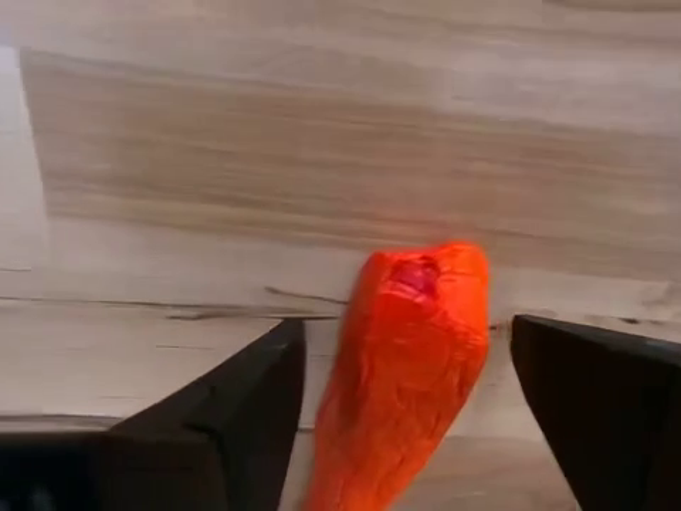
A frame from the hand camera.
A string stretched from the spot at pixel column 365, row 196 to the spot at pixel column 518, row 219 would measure 3.3 cm.
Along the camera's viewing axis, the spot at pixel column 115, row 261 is 10.0 cm out.
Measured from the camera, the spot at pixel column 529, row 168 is 9.0 cm away.
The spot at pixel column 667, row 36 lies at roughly 7.7 cm from the camera.
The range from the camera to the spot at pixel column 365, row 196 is 9.3 cm.
